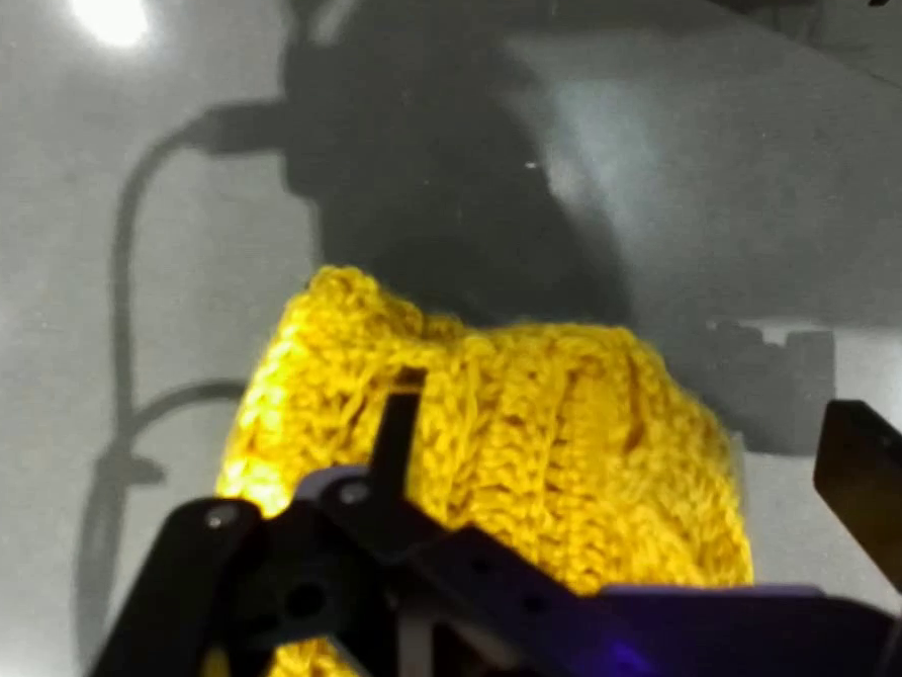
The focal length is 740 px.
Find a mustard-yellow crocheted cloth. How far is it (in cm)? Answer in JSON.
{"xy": [570, 454], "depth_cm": 17.6}
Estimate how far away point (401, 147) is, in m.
0.237
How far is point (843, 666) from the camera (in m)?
0.084
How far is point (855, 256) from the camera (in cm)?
23.4
